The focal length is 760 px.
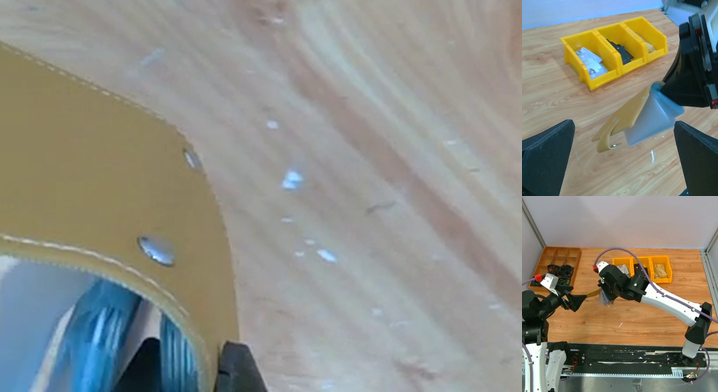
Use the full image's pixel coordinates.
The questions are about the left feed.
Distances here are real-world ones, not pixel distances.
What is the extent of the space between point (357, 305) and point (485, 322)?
0.07 m

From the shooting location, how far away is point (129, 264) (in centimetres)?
11.1

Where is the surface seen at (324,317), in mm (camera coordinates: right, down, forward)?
(32, 61, 379)

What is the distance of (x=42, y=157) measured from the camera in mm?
135

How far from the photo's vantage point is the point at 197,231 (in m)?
0.14

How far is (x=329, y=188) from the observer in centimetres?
38.1

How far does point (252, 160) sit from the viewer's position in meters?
0.38

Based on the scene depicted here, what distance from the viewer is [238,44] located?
38.2 cm

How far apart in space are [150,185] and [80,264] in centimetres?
3.4

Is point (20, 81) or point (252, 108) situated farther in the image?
point (252, 108)

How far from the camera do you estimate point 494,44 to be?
384 mm

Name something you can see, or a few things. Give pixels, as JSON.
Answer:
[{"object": "credit cards", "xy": [28, 352]}]

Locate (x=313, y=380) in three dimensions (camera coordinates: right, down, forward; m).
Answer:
(0.026, 0.094, 0.378)

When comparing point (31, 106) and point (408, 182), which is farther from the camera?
point (408, 182)

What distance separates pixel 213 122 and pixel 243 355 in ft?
0.84

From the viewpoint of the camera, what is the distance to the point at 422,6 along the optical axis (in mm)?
384

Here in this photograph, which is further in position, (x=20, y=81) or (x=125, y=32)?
(x=125, y=32)

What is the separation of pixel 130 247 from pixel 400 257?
28.0cm
